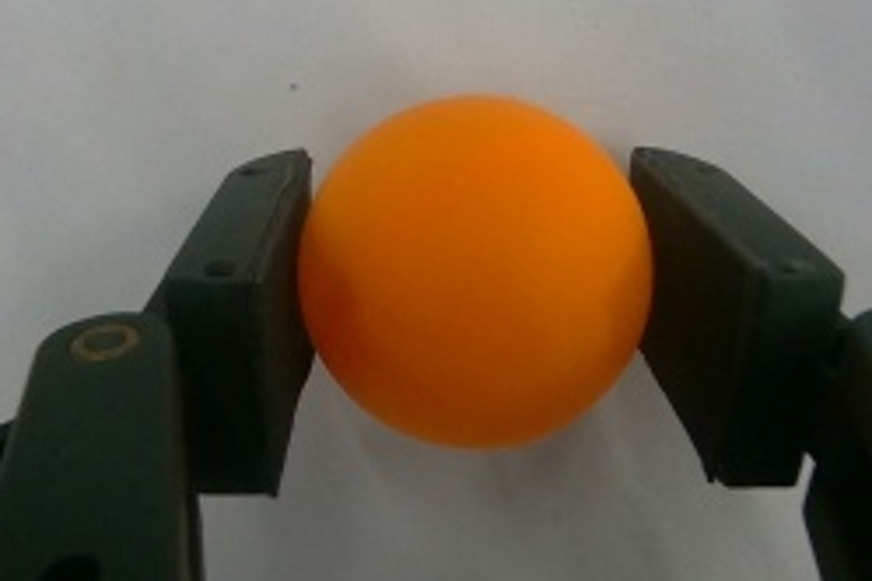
the orange ball at column 474, row 271 depth ... 0.078m
the orange ball at column 474, row 271 real width ... 0.038m
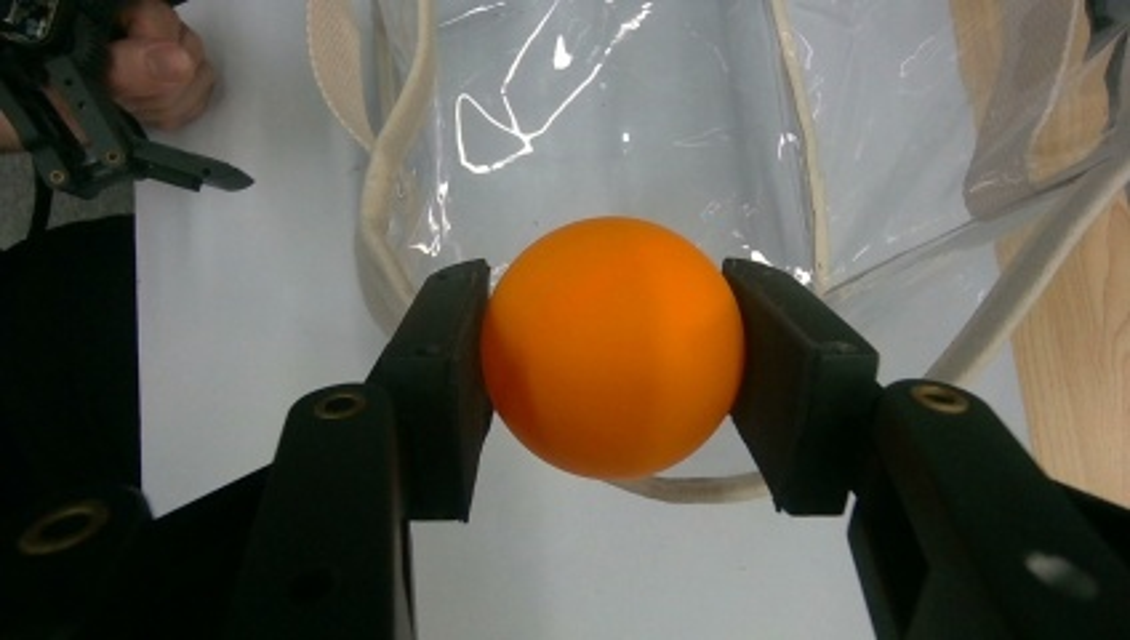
the orange ball at column 614, row 342 depth ... 0.087m
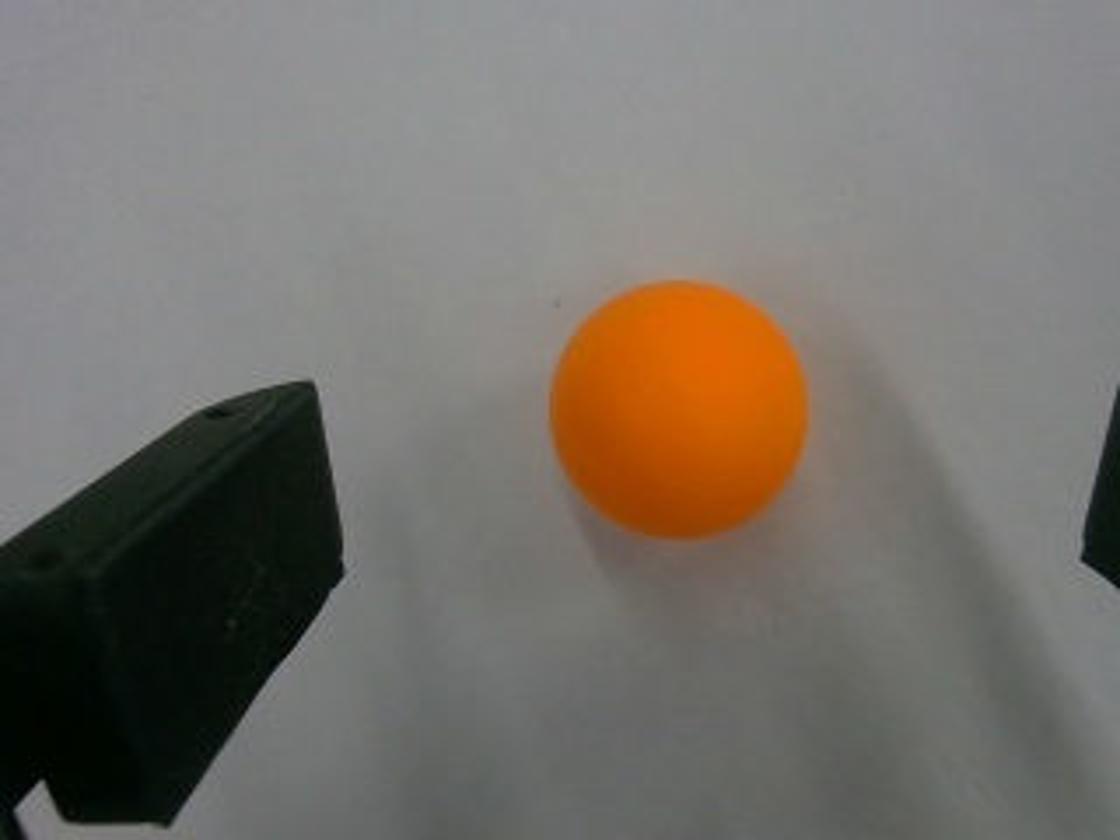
the orange ball at column 680, row 386 depth ... 0.105m
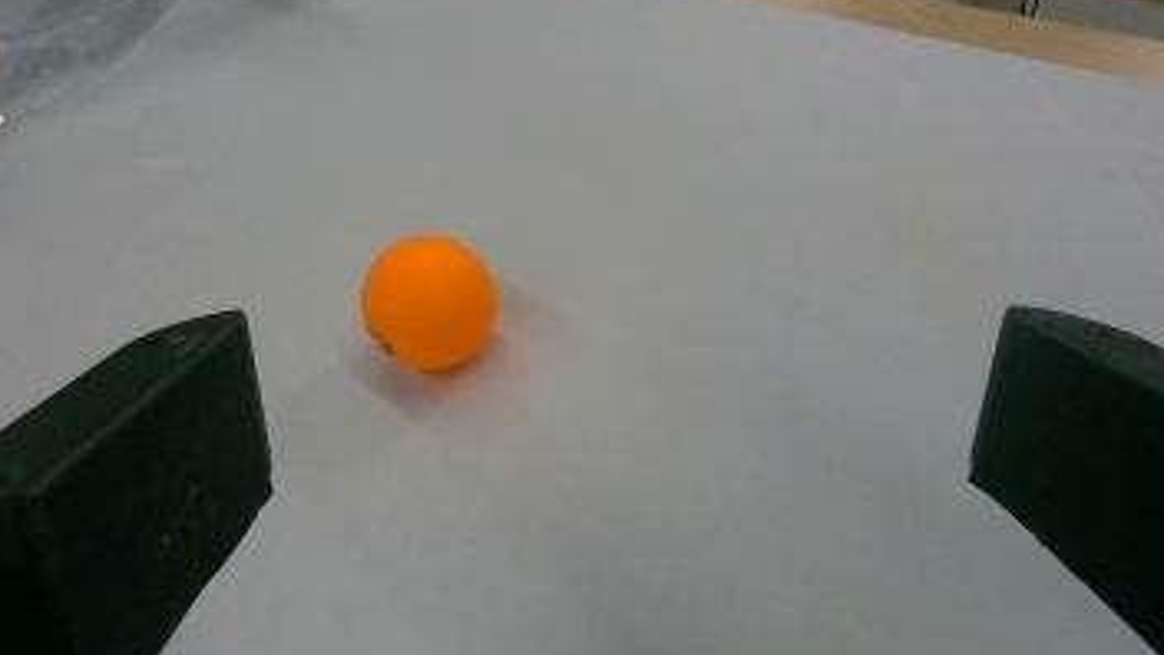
the orange ball at column 431, row 286 depth ... 0.200m
